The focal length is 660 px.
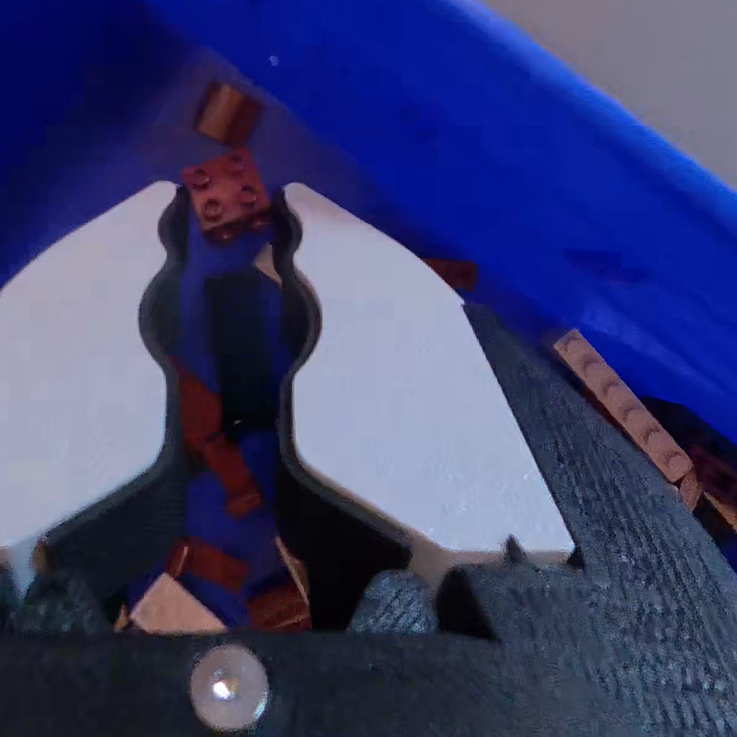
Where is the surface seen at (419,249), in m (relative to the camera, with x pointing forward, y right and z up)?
(0.199, 0.014, 0.037)

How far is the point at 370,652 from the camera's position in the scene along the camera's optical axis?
5.8cm

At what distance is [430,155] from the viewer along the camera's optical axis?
0.149 meters

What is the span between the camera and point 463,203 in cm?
16.4

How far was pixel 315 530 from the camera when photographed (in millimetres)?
77

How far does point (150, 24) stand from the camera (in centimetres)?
17.7

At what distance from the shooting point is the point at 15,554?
0.062m

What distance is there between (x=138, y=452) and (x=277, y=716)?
0.099ft

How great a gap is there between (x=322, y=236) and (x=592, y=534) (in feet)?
0.187

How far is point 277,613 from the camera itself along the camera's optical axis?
0.213 meters

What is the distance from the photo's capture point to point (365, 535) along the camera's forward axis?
73 millimetres

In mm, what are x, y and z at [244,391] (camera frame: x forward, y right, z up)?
(198, -38, -6)

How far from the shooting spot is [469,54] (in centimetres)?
10.0

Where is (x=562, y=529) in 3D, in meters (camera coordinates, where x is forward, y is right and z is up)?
(0.075, 0.018, -0.015)
